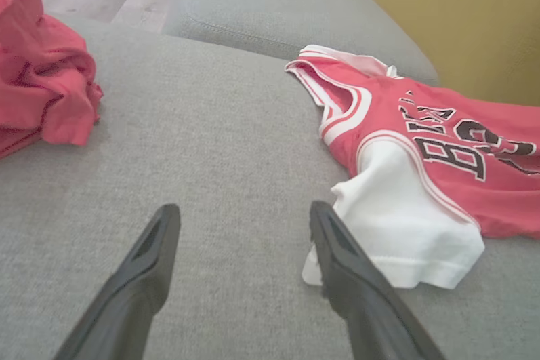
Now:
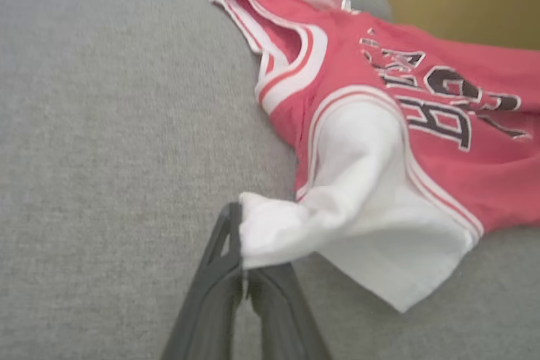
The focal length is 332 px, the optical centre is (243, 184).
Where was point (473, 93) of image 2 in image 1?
[494, 140]
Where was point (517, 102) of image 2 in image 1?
[533, 147]
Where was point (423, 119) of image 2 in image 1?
[445, 155]
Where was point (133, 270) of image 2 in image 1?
[246, 223]
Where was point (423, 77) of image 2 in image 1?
[453, 127]
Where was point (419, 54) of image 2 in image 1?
[451, 110]
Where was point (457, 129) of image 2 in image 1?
[473, 163]
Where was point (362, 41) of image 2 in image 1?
[401, 99]
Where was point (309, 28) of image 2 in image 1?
[359, 89]
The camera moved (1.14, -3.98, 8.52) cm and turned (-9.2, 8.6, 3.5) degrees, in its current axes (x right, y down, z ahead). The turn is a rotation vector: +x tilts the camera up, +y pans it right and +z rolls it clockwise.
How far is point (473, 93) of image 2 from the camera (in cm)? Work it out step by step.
In image 1: (494, 140)
Lens distortion: too large to triangulate
Depth by eye ≈ 25.7 cm
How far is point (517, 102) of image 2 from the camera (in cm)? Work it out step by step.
In image 1: (533, 147)
Lens distortion: too large to triangulate
Depth by eye ≈ 25.6 cm
